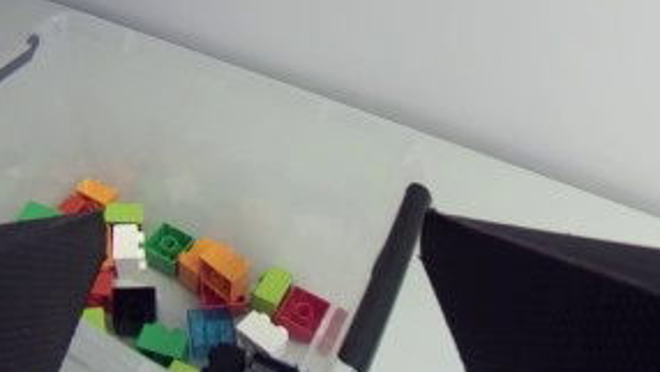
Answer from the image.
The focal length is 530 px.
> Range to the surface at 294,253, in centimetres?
37.6 centimetres
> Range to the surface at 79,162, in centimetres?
39.9 centimetres
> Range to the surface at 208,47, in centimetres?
62.3 centimetres
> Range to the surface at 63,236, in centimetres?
9.2 centimetres
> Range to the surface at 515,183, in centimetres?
54.5 centimetres
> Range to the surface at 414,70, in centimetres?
54.9 centimetres
